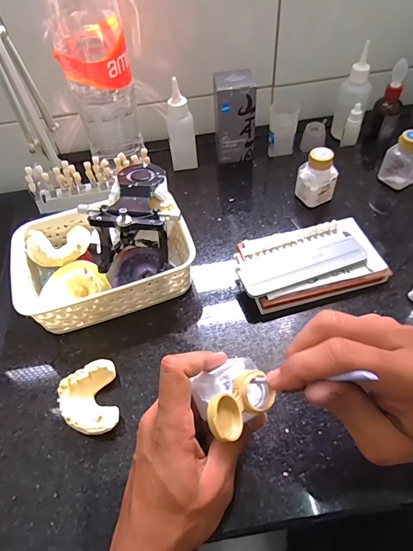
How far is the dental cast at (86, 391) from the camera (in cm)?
35.6
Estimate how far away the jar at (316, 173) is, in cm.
49.3
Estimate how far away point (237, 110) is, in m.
0.531
